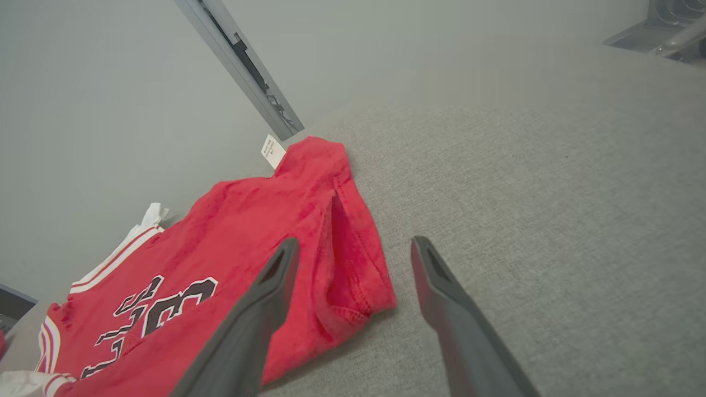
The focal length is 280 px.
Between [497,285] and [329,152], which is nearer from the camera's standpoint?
[497,285]

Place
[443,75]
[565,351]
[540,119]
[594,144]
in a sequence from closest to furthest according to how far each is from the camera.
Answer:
1. [565,351]
2. [594,144]
3. [540,119]
4. [443,75]

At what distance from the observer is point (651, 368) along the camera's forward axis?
9.0cm

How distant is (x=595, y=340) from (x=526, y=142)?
127 millimetres

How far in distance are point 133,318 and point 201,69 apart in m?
0.539

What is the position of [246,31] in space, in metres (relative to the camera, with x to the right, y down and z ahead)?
(-0.216, -0.339, 0.582)

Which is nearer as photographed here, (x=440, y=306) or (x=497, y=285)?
(x=440, y=306)

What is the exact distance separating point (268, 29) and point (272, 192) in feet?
1.571

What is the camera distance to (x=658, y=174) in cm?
13.6

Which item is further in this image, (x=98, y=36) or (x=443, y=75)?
(x=98, y=36)

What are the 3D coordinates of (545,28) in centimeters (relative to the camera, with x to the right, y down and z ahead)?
(45.3, -40.1, 66.8)

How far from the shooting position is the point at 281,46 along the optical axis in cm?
60.6

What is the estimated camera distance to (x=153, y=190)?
707mm

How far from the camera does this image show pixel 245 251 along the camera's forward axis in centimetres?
22.3

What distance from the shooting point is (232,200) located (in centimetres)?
28.6

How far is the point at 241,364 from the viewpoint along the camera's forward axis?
59 millimetres

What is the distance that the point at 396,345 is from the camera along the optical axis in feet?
0.423

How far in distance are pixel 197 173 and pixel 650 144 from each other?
0.792 meters

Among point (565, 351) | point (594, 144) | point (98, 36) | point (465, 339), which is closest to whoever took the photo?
point (465, 339)

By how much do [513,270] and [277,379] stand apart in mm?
135

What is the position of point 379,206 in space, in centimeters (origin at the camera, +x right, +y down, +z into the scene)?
(1.9, 0.6, 19.9)

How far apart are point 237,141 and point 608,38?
96.7cm

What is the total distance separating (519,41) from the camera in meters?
0.304
